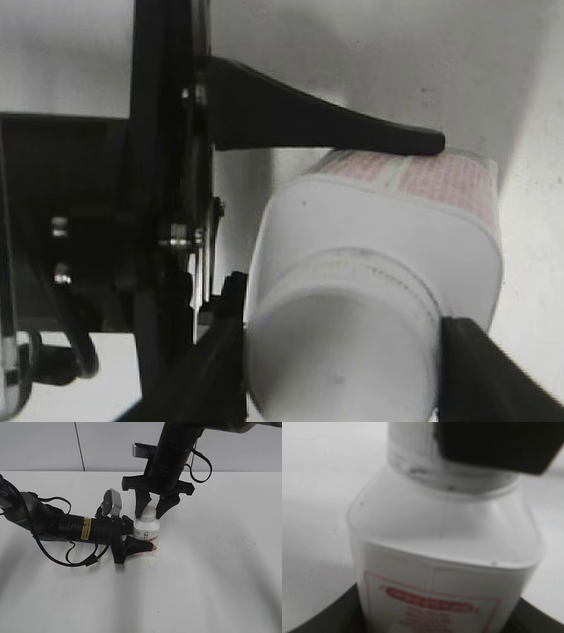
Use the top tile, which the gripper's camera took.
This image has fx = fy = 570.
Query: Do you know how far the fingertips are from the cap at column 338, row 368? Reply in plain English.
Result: The cap at column 338, row 368 lies roughly 1.1 cm from the fingertips.
